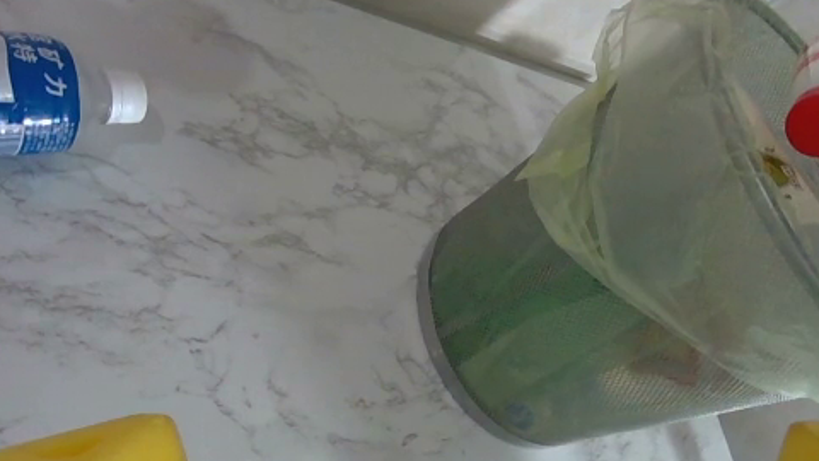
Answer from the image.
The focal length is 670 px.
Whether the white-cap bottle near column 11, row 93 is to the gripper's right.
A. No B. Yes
A
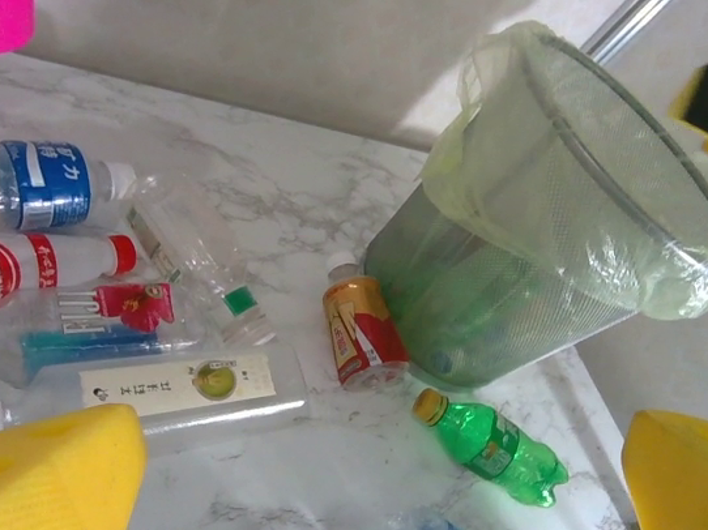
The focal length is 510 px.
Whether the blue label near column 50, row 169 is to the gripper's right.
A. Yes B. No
B
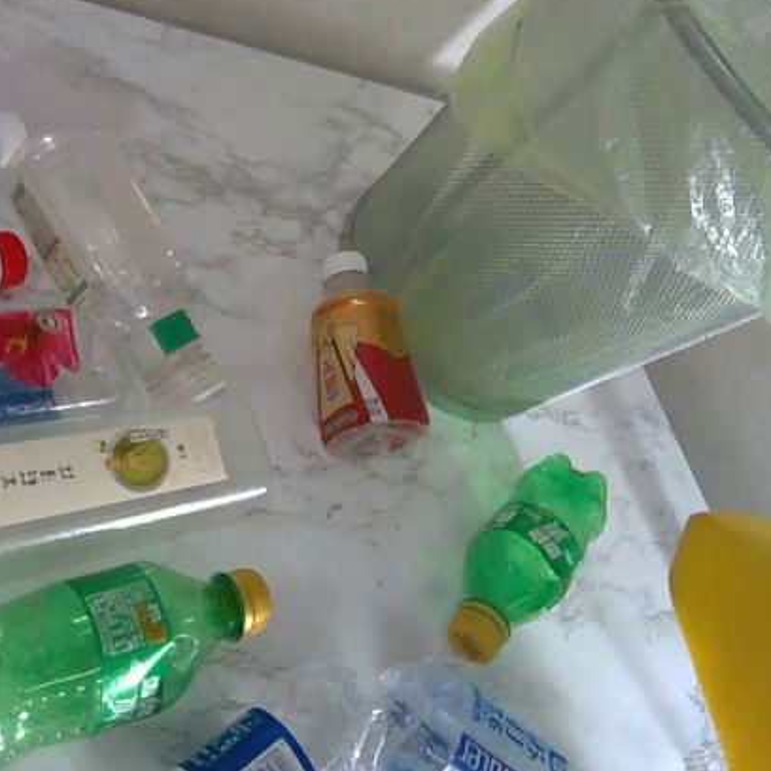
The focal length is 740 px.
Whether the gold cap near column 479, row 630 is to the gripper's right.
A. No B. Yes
B
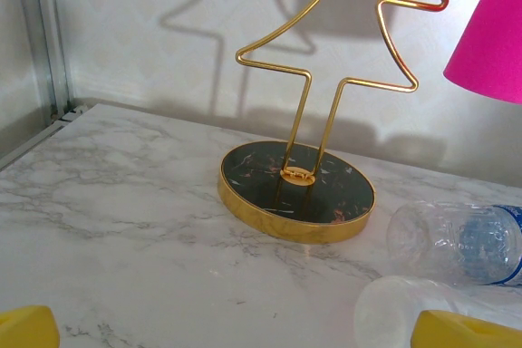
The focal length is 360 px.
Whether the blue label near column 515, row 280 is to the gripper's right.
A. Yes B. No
A
